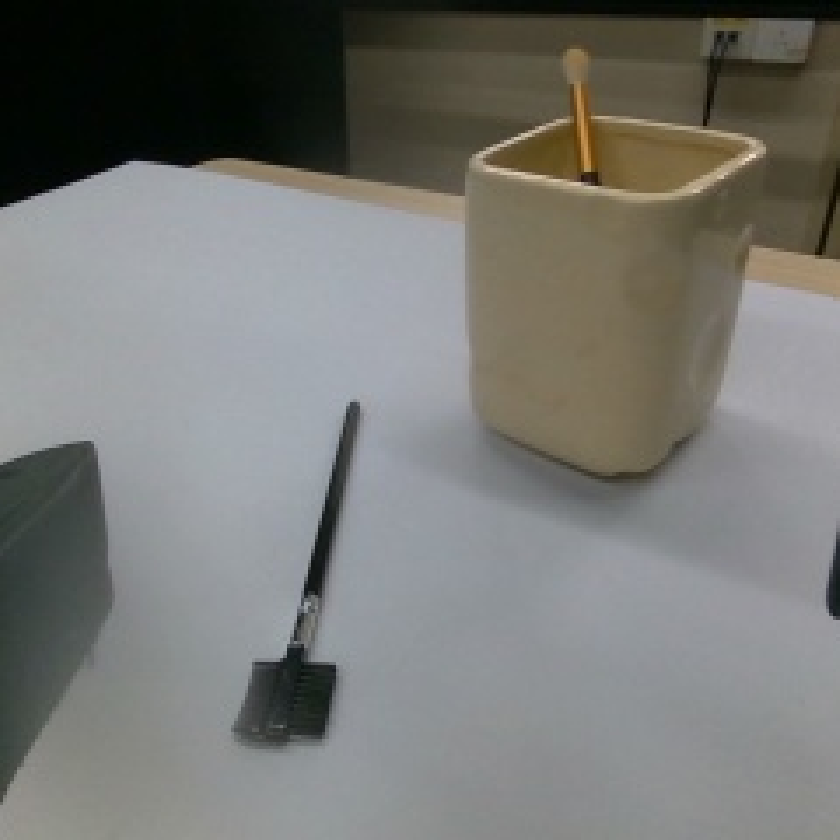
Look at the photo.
(1) Quick one: depth of the cream square cup near (610, 313) in centimetres?
Solution: 24.0
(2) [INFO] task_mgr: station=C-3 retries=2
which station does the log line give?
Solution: The log line gives station C-3.
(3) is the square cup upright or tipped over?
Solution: The cup is standing upright.
(4) Need to know how long the cream square cup near (610, 313) is before moving on. In centimetres, please.
Solution: 13.6
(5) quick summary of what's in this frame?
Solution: A square ceramic cup with a small brush in it stands on a pale tabletop, with a comb-headed brush lying in front and dark objects partly visible at the left and right edges.
(6) Exceeds 6 centimetres in width: the cream square cup near (610, 313)? Write 1 for yes and 0 for no.
Solution: 1
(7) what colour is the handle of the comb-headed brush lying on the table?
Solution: Mostly black
